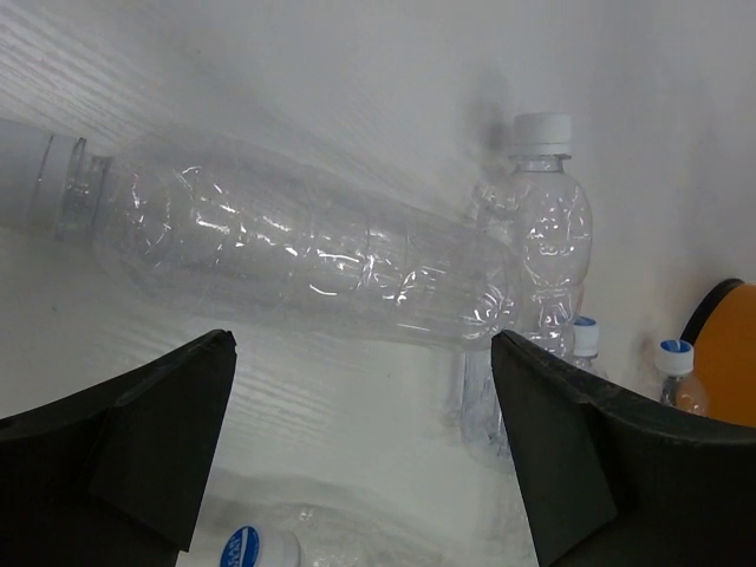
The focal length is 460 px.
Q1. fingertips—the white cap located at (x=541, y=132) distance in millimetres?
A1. Around 157 millimetres.

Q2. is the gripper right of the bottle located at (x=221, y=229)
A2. Yes.

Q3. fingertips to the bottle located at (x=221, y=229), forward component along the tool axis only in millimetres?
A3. Around 61 millimetres.

